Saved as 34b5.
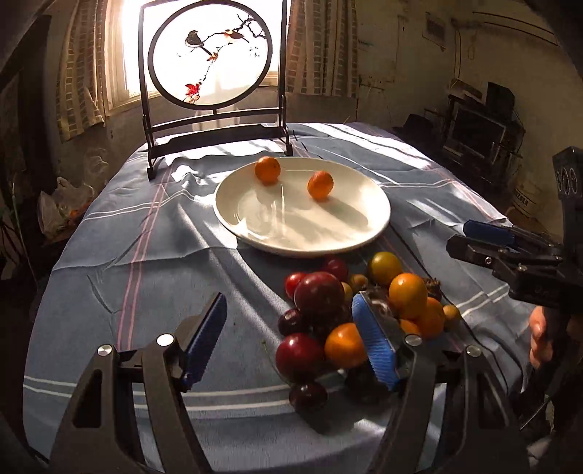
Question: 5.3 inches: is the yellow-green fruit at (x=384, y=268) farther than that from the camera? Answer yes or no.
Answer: yes

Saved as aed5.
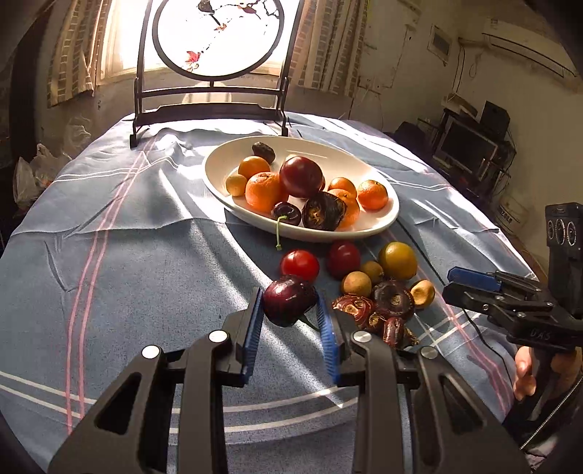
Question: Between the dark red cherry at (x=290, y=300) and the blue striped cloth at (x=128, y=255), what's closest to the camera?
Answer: the dark red cherry

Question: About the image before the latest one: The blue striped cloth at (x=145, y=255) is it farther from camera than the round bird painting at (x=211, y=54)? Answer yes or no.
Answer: no

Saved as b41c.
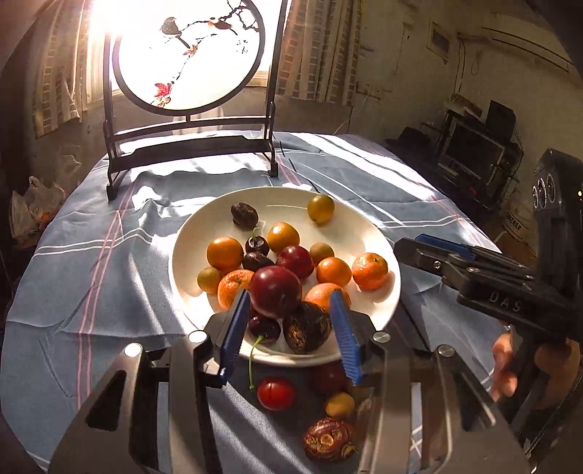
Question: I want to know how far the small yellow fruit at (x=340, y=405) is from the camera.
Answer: about 5.3 inches

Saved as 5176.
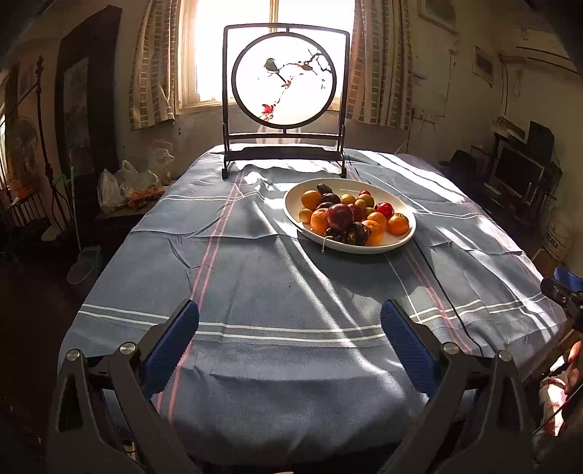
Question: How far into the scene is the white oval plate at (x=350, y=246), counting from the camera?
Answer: about 12.3 inches

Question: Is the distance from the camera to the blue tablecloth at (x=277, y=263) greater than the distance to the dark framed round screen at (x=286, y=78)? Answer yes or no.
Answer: no

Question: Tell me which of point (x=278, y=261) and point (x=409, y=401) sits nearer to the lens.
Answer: point (x=409, y=401)

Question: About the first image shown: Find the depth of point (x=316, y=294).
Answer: about 6.6 inches

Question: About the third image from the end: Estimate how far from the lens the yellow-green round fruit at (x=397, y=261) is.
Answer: about 7.5 inches

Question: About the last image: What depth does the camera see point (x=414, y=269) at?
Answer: about 12.7 inches

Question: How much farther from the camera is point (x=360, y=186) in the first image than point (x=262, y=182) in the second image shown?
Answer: 6.0 inches

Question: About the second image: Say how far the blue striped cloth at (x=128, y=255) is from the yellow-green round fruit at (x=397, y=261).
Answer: about 9.8 inches

